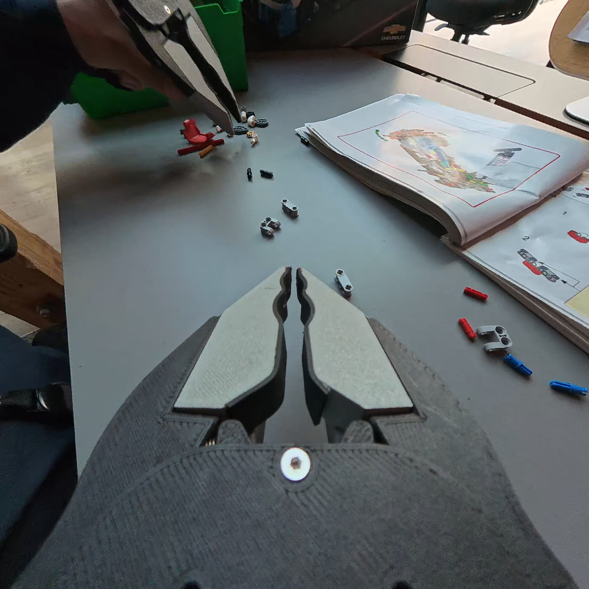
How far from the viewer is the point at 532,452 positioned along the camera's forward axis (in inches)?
5.44

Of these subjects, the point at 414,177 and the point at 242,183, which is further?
the point at 242,183

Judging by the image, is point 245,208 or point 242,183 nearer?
point 245,208

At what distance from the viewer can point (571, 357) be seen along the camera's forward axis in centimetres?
16.4

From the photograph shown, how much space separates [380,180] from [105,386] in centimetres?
29.6

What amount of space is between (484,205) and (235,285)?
0.23 meters

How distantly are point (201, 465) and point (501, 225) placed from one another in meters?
0.29

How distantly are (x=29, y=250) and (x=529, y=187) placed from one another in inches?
46.24

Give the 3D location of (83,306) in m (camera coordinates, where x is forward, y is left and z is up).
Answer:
(0.209, 0.178, -0.010)

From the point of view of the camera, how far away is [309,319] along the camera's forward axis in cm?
9.9

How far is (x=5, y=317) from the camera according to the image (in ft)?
3.54

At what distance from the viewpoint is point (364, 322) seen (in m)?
0.09

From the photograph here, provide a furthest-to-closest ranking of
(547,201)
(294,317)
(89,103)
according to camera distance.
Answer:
1. (89,103)
2. (547,201)
3. (294,317)

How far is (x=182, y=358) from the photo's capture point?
0.08 meters

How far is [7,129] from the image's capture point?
26.8cm

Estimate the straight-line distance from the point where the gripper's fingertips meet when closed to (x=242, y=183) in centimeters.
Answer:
19.0

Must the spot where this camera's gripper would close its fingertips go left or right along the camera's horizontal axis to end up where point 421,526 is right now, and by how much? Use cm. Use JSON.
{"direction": "right", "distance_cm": 2.2}

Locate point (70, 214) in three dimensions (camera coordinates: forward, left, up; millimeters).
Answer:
(276, 251, 89)

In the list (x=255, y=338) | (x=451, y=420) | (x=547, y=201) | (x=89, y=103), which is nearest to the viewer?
(x=451, y=420)

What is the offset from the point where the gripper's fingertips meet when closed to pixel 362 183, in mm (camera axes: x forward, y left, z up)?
(124, -77, 111)

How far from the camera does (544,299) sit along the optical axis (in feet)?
0.58

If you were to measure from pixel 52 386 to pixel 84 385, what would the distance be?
0.114ft

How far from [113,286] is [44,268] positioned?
0.86 metres

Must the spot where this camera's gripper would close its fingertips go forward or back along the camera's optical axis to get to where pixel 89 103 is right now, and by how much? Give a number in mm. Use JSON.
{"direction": "forward", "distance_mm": 227}

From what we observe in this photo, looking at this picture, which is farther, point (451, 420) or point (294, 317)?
point (294, 317)

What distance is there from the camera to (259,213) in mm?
260

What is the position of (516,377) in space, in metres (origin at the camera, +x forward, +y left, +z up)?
(0.160, -0.143, -0.053)
